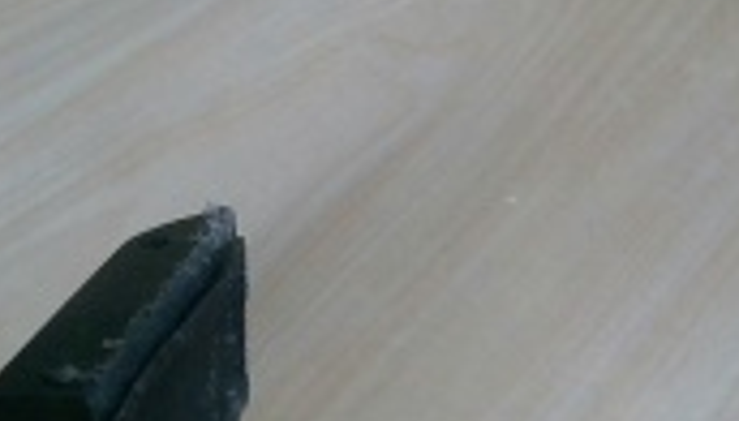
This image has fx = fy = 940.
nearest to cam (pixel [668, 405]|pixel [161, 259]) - pixel [161, 259]
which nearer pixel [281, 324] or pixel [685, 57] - pixel [281, 324]
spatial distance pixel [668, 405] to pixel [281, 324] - 111 mm
